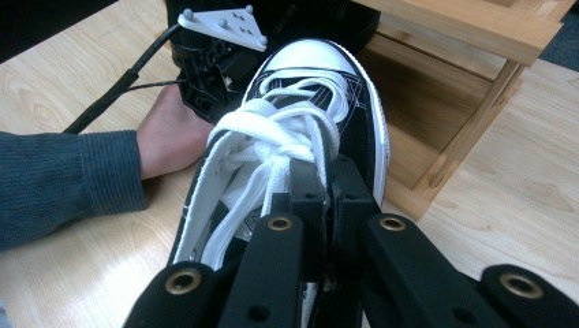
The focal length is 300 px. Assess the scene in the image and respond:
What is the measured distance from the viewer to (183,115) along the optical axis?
284mm

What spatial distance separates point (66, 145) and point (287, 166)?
0.244 metres

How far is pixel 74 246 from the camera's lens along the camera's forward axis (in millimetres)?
299

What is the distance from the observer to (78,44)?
0.495 metres

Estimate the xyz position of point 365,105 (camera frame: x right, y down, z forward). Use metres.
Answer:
(0.036, -0.027, 0.140)

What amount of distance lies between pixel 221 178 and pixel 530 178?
310mm

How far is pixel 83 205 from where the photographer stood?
0.865 feet

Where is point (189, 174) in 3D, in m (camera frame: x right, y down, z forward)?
(-0.112, 0.012, 0.332)

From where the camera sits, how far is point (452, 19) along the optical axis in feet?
0.436

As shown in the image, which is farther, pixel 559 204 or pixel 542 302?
pixel 559 204

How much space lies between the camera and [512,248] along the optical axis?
25.6 cm

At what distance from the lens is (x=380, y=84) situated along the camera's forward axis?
36.8 centimetres

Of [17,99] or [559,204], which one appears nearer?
[559,204]

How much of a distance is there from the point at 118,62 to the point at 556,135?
1.903 ft

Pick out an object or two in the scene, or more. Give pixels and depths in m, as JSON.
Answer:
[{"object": "rack leg", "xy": [479, 115], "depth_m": 0.200}]

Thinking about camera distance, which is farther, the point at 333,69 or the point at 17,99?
the point at 17,99

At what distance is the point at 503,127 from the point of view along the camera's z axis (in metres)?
0.321
